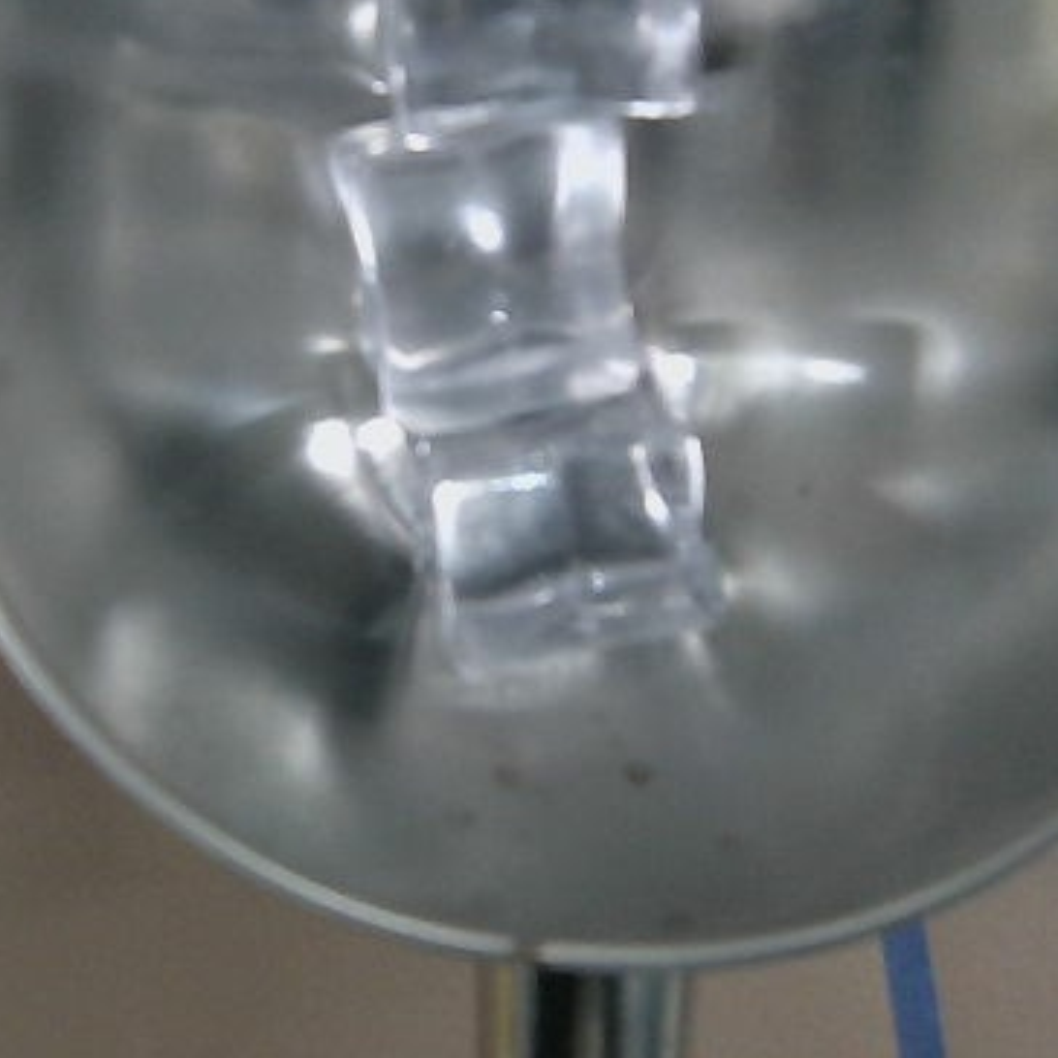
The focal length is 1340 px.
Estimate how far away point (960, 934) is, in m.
0.283
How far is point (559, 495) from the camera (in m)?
0.119
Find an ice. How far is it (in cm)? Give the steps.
Pixel: (483, 216)
Endpoints: (469, 111), (523, 411)
Span in the image = √((523 − 469)² + (411 − 111)²) = 305 px
True span ≈ 2.9 cm
Depth = focal length × true span / span in the image = 1340 × 2.9 / 305 = 12.7 cm
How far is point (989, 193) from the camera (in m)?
0.130
